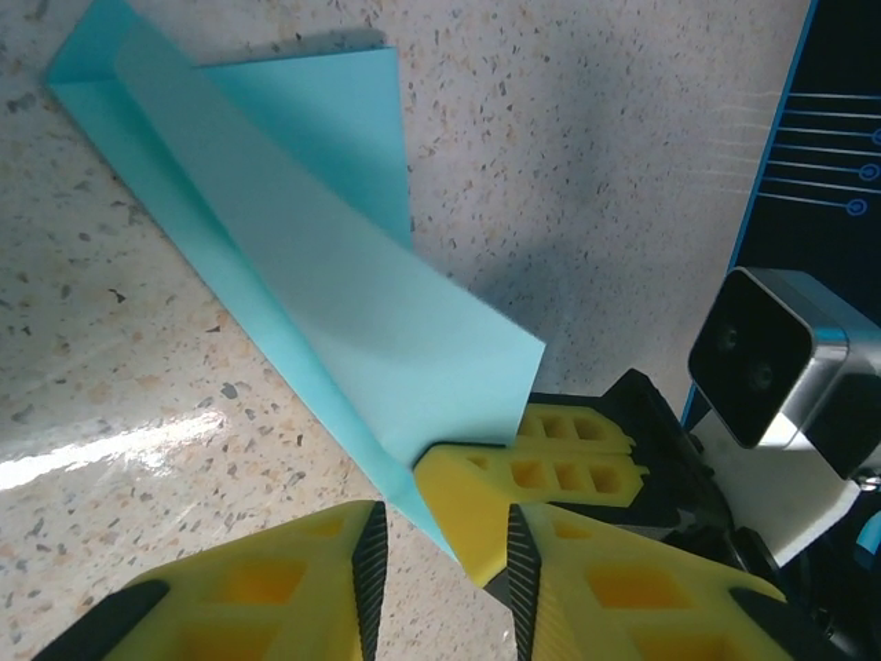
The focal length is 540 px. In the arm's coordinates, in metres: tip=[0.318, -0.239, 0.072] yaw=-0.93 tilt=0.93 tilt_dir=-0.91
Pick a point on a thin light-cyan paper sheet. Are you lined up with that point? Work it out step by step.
Thin light-cyan paper sheet: pixel (344, 317)
Spot straight below the gripper: (240, 403)
Error right in the picture: about 0.019 m
Error up in the picture: about 0.021 m
Picture right, in the arm's axes = (cos(yaw), sin(yaw)) = (cos(-0.93), sin(-0.93)) = (0.598, -0.802)
Picture up, in the arm's axes = (-sin(yaw), cos(yaw)) = (0.802, 0.598)
Move = error right * picture right + error up * picture up = 0.019 * (0.598, -0.802) + 0.021 * (0.802, 0.598) = (0.028, -0.003) m
Goal = tip + move = (0.318, -0.239) + (0.028, -0.003) = (0.346, -0.242) m
Length of the move = sqrt(0.028^2 + (-0.003)^2) = 0.028 m
Lined up (within 0.02 m)? 0.028 >= 0.02, so no
